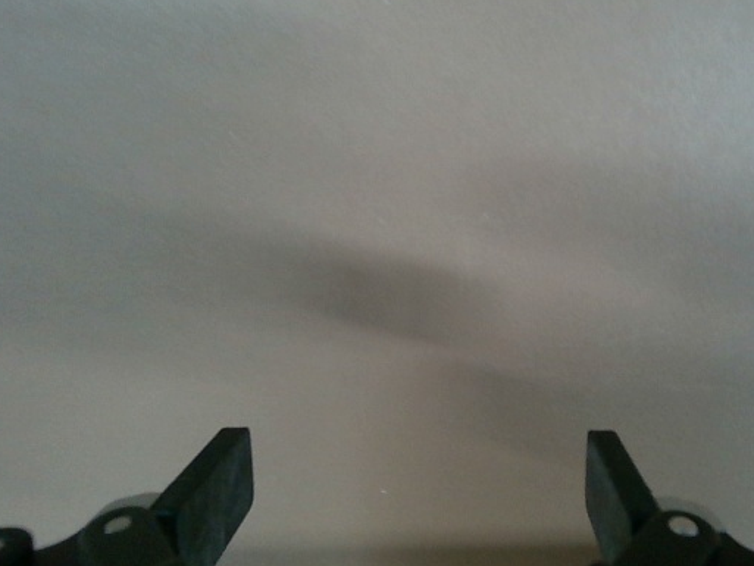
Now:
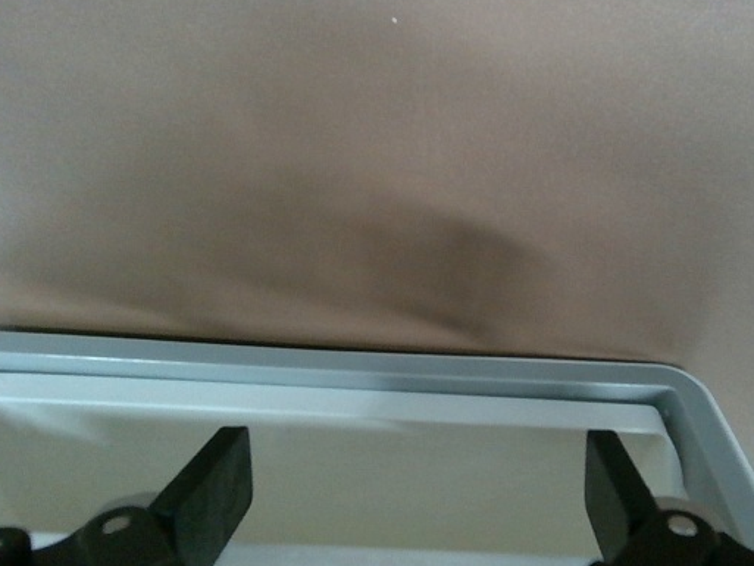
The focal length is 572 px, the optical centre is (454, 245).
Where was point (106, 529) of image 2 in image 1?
on the gripper
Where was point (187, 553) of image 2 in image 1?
on the gripper
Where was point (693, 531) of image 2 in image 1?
on the gripper
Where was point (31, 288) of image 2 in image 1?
out of view
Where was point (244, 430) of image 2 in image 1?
on the gripper
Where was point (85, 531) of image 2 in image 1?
on the gripper
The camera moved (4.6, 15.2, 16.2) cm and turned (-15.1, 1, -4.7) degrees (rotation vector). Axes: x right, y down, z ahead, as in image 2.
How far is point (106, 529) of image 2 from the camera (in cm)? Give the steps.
Match in image 1: it moves with the camera, so can't triangulate
Depth by eye ≈ 10.3 cm
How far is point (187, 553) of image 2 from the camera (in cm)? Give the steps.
Match in image 1: it moves with the camera, so can't triangulate
Depth by eye ≈ 11.6 cm
